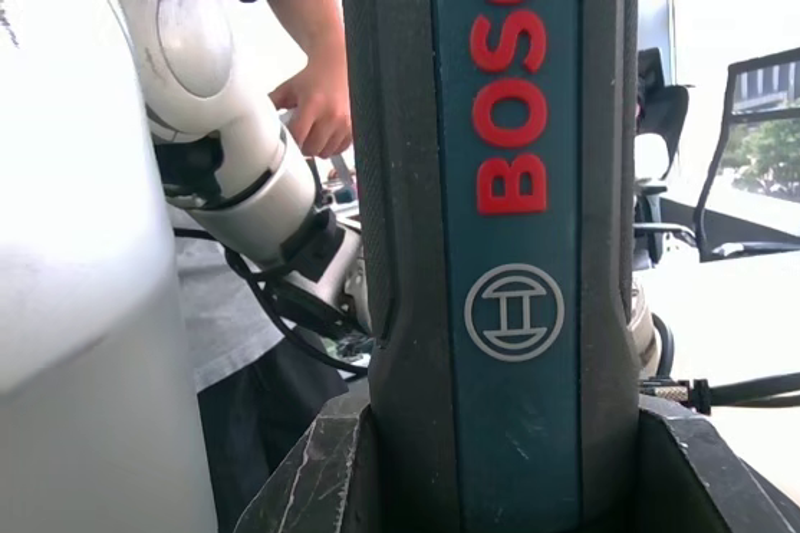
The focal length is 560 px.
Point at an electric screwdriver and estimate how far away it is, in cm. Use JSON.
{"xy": [493, 107], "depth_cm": 6.1}
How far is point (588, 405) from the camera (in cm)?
7.0
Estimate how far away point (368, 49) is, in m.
0.065
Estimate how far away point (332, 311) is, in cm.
33.9
